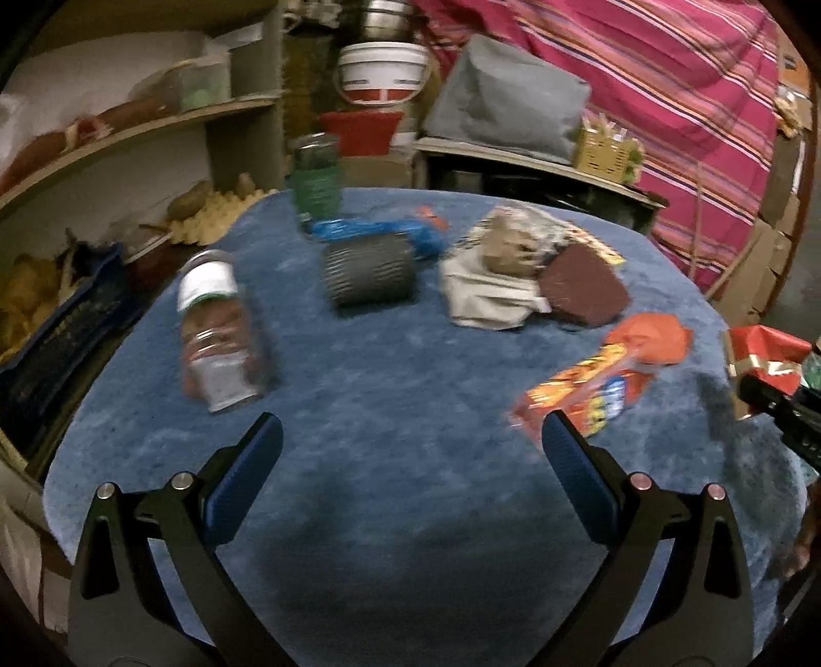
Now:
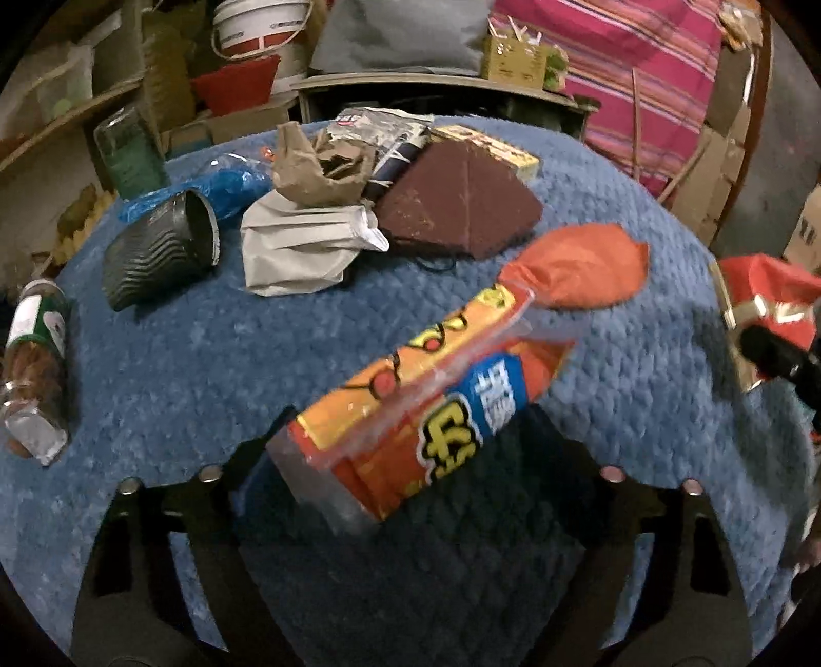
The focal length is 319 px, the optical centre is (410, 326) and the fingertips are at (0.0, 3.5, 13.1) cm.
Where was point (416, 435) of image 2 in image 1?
[587, 406]
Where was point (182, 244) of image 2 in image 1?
[405, 272]
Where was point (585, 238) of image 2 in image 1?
[654, 322]
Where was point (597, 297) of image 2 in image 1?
[658, 359]
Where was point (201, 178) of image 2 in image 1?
[391, 221]
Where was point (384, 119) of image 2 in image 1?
[537, 218]
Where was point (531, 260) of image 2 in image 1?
[623, 332]
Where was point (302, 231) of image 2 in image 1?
[495, 288]
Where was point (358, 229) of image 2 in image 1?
[533, 296]
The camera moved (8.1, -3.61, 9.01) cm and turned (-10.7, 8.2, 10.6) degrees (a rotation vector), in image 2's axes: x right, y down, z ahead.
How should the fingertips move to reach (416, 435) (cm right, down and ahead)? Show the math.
Same point in image 1: (587, 406)
Lens distortion: large, but it mostly cancels out here
Without the rotation = (587, 406) rotated by (10.7, -8.2, -10.6) degrees = (534, 315)
Parallax in y = 315 - 435 = -120 px
Pixels from centre = 315 - 326 = -11 px
Depth = (focal length * move down - pixels from centre * move ahead) / parallax = (319 * (-3.61) - (-11) * 9.01) / (-120) = (-1151.59 - (-99.11)) / (-120) = -1052.48 / (-120) = 8.8 cm
Right of the camera = (x - centre x) * depth / focal length = (416 - 410) * 8.8 / 319 = 0.2 cm
Down from the camera = (y - centre y) * depth / focal length = (435 - 326) * 8.8 / 319 = 3.0 cm
From the fingertips = (right, down, depth) - fingertips = (0.2, 3.0, 8.8) - (0.0, 3.5, 13.1) = (0.2, -0.5, -4.3) cm
Is that point where the fingertips would close? maybe
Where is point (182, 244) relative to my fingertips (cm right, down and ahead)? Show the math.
Same point in image 1: (405, 272)
Lens distortion: too large to triangulate
Estimated depth ~ 14.3 cm
Right of the camera ~ -13.0 cm
Down from the camera ~ -4.7 cm
From the fingertips = (right, down, depth) - fingertips = (-13.0, -4.7, 14.3) - (0.0, 3.5, 13.1) = (-13.0, -8.2, 1.2) cm
Is that point where the fingertips would close? no
